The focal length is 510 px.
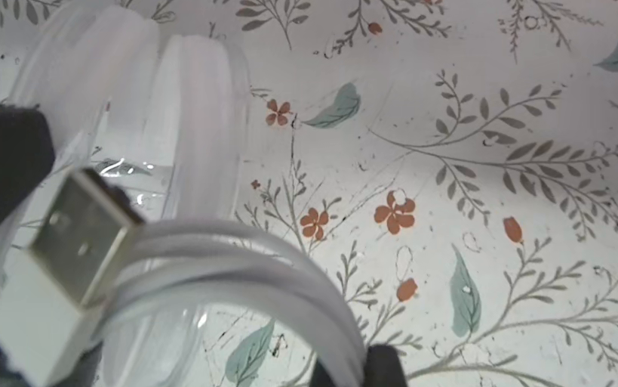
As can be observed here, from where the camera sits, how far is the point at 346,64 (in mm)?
227

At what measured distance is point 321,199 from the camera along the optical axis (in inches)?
9.06

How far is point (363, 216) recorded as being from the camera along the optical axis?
0.225 meters

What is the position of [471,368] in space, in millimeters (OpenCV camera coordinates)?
(66, 63, 212)

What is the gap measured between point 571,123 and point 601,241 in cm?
4.5

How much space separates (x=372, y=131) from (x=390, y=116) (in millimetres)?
10

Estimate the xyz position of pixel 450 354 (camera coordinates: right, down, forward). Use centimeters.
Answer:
(5.8, 5.9, 21.4)

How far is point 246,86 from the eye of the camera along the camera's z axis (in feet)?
0.791

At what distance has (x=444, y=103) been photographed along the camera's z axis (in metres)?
0.214

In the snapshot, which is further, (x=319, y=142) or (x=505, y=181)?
(x=319, y=142)

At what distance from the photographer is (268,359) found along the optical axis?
237 mm

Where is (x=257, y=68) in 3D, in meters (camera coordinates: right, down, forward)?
(-0.024, -0.057, 0.240)

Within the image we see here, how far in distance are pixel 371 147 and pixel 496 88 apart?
0.060 meters

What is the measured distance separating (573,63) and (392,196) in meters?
0.094

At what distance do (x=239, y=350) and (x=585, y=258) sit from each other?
5.89 inches

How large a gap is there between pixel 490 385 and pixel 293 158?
0.388 ft

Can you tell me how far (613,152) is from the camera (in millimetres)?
195

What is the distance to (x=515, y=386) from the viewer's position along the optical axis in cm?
20.7

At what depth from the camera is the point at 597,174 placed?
19.7cm

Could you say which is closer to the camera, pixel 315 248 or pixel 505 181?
pixel 505 181
